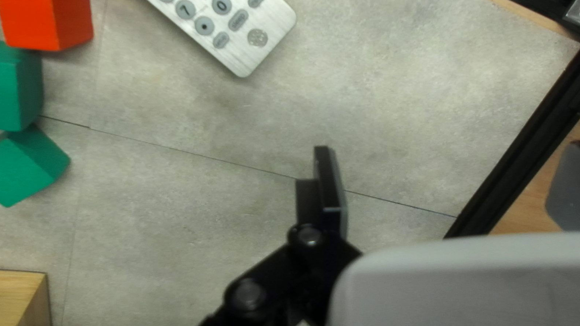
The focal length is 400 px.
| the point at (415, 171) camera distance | 0.304m. |
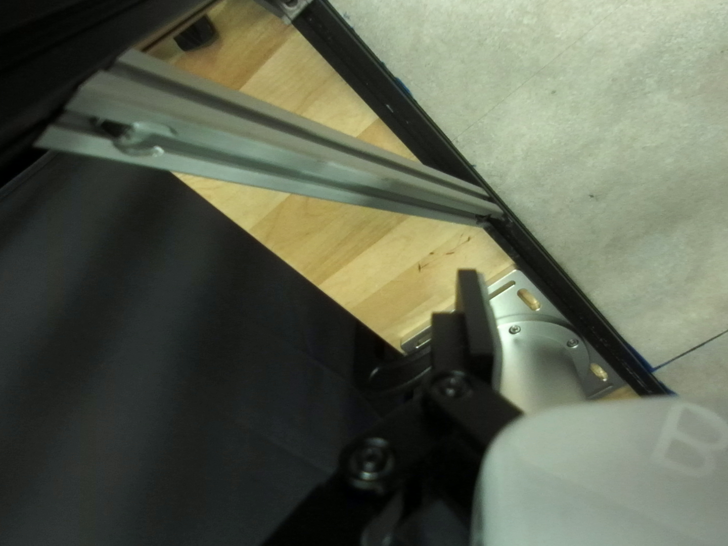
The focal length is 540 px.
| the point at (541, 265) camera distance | 0.409m. |
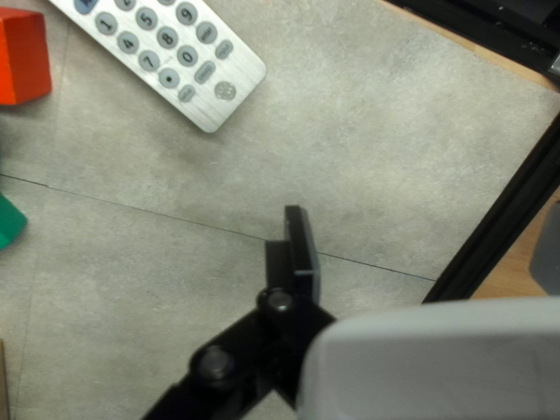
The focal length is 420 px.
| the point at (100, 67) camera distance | 0.223m. |
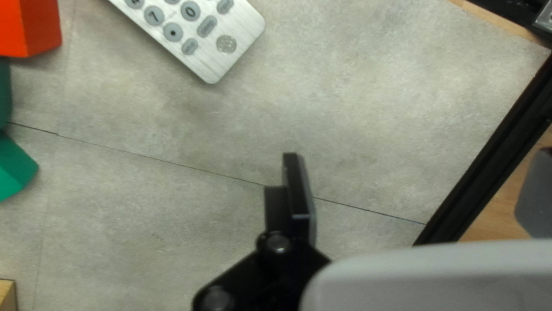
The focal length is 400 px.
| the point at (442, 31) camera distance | 0.250m. |
